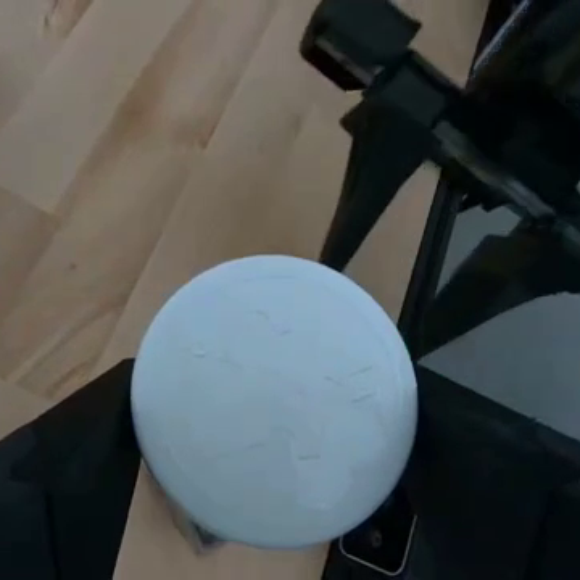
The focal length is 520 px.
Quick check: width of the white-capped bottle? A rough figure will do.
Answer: about 0.05 metres
